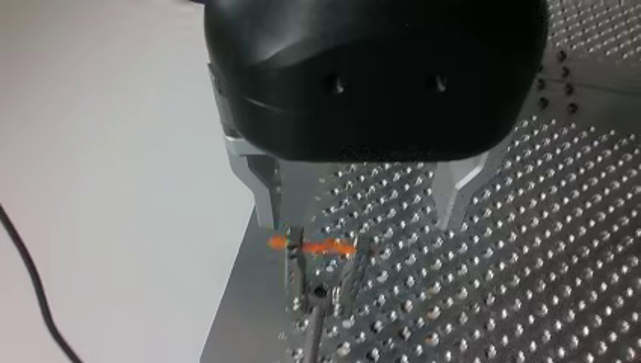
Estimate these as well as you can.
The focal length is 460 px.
depth at pixel (411, 274)	0.353m
pixel (602, 245) distance from viewpoint	0.382m
pixel (43, 251) camera depth	0.355m
pixel (200, 307) or pixel (161, 214) farther away	pixel (161, 214)
